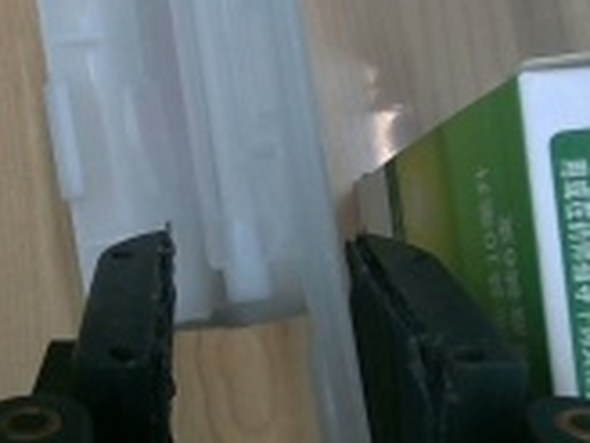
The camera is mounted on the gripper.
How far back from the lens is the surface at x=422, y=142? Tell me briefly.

Depth: 12.5 cm.

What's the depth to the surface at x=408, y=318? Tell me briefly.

8.2 cm from the camera.

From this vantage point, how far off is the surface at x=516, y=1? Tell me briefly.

About 19.2 cm from the camera.

